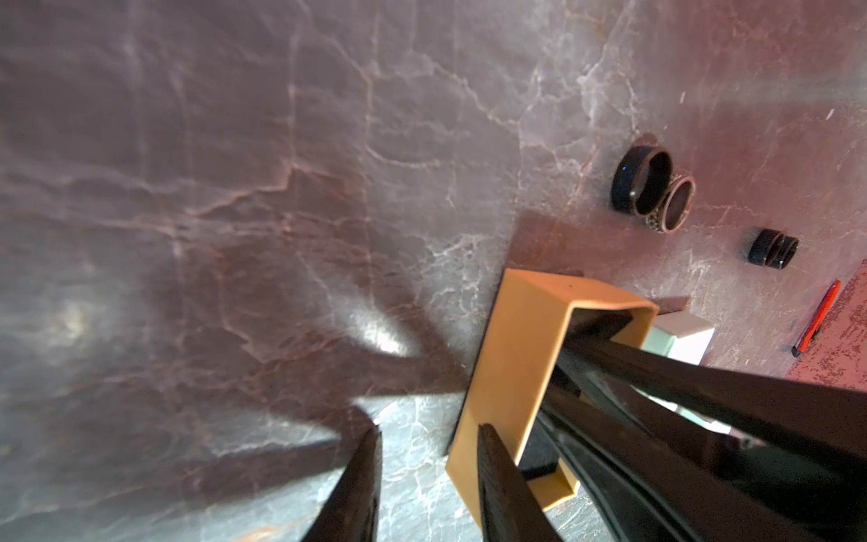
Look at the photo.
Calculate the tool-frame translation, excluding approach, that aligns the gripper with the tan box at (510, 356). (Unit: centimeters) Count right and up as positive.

(2.4, 2.5)

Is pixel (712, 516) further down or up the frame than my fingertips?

down

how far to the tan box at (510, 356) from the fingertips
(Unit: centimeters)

3.6

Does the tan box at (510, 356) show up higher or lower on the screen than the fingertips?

higher

